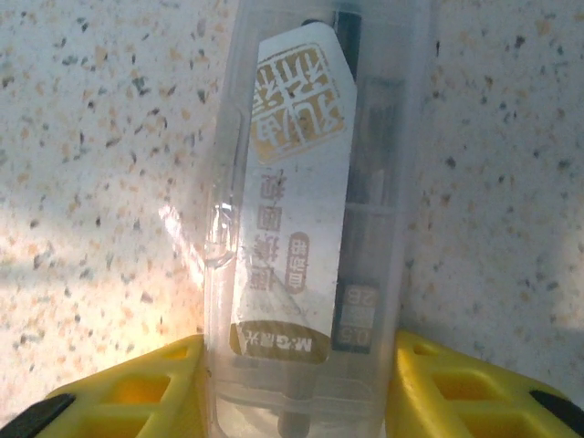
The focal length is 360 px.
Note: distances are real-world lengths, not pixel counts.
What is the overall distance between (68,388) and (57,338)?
4.4cm

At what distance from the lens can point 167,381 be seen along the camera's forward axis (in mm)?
70

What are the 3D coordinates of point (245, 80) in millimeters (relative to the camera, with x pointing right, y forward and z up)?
(-11, 84, 33)

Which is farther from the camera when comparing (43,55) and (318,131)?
(43,55)

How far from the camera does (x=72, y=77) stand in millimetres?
100

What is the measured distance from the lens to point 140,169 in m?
0.099

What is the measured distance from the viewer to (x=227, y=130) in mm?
85

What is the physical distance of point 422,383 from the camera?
6.7 cm

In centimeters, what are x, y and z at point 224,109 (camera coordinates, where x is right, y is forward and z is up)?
(-1.7, 8.8, 2.8)

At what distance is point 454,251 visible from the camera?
0.094 m

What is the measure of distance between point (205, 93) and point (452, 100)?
0.066 m

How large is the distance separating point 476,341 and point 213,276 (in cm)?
7.1

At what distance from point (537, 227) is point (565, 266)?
0.012 meters

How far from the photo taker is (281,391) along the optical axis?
82mm

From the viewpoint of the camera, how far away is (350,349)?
0.082 m

